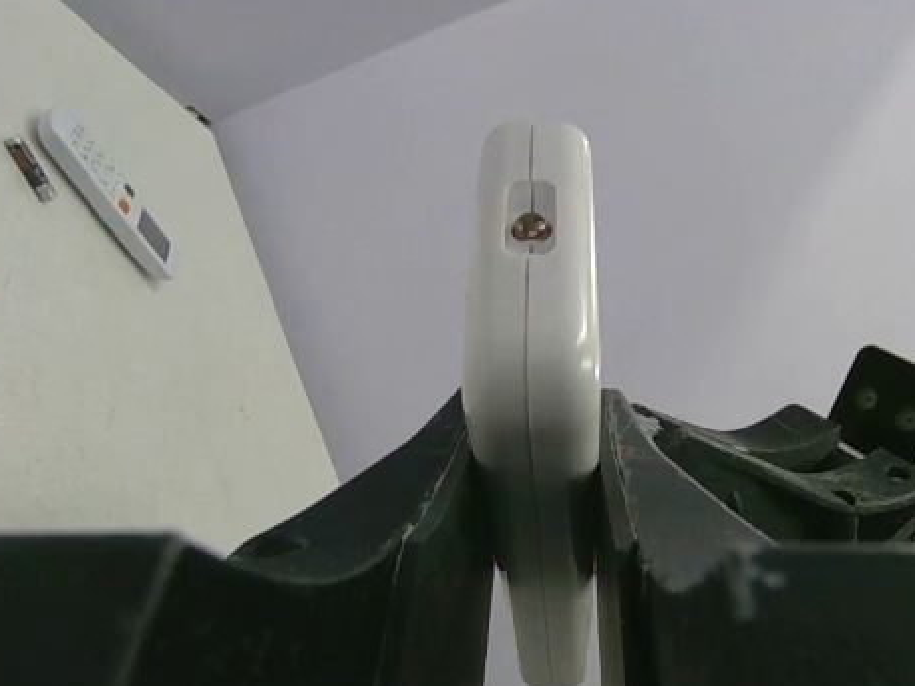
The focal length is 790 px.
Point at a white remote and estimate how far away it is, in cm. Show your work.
Pixel: (66, 140)
Endpoints: (46, 114), (172, 271)
Apparent size = sqrt((172 - 46)^2 + (271 - 114)^2) = 201 px
Actual size ≈ 13.8 cm
Distance from the camera = focal length * actual size / apparent size = 790 * 13.8 / 201 = 54.2 cm
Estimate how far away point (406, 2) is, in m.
0.893
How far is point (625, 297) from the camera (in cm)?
90.1
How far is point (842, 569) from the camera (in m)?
0.034
